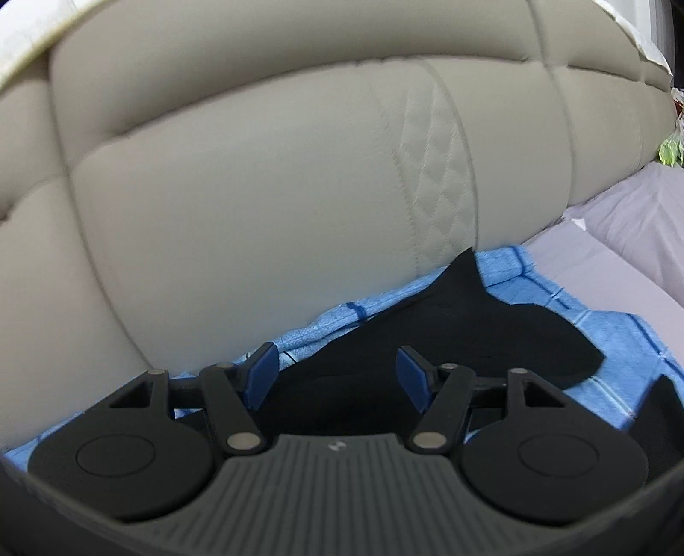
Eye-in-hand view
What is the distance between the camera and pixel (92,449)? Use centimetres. 4.3
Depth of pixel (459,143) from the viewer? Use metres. 0.274
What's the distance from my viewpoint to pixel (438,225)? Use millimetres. 291
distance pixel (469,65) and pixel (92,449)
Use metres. 0.389
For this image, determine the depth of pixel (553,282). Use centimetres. 29.9
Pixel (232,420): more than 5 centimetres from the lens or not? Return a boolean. true
